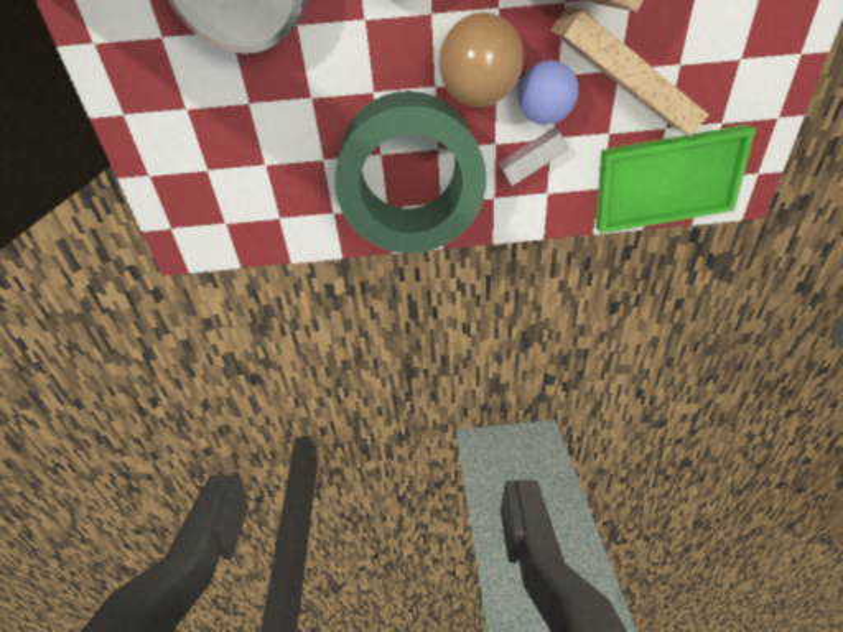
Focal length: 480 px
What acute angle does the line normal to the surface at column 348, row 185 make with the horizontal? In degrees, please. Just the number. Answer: 90
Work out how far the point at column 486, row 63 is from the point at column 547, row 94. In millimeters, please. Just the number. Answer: 54
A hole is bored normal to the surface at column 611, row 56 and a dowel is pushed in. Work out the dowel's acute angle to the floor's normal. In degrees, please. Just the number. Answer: 1
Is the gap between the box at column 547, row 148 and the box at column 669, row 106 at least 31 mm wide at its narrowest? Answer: yes
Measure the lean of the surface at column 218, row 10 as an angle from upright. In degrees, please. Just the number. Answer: 90
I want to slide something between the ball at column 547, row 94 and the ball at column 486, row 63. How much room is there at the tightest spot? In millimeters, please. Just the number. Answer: 7
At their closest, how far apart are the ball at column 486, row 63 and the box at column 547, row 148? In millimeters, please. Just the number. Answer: 52
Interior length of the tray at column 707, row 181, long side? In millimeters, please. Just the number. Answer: 109
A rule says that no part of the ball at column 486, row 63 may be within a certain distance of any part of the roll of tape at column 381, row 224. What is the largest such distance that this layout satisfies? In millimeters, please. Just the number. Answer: 9
